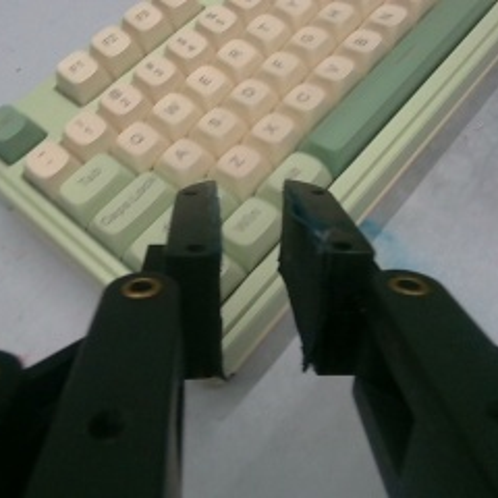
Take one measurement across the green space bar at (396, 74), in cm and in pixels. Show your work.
Real size: about 1.7 cm
Edge pixels: (382, 60), (414, 91)
Size in pixels = sqrt((414 - 382)^2 + (91 - 60)^2) = 45 px
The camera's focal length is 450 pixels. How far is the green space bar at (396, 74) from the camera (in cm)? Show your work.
Depth = focal length * real size / size in pixels = 450 * 1.7 / 45 = 17.0 cm
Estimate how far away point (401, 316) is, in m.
0.070
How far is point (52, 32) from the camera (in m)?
0.267
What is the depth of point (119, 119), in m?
0.174
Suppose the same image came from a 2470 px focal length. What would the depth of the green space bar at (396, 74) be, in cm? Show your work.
Depth = focal length * real size / size in pixels = 2470 * 1.7 / 45 = 93.3 cm
